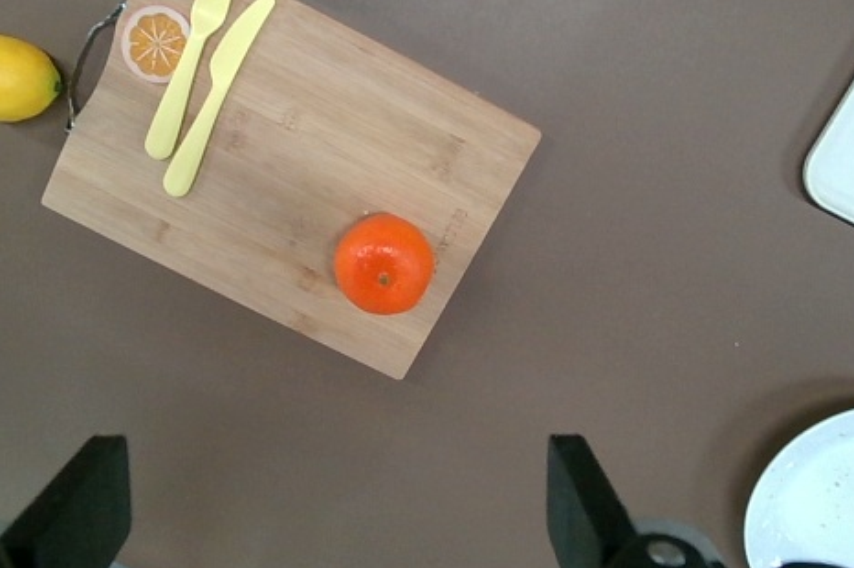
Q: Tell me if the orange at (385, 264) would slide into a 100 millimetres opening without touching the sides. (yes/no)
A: yes
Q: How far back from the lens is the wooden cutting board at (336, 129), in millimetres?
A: about 554 millimetres
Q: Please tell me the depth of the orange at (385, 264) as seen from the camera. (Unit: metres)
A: about 0.514 metres
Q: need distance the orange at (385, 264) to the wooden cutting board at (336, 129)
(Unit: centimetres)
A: about 11.5 centimetres
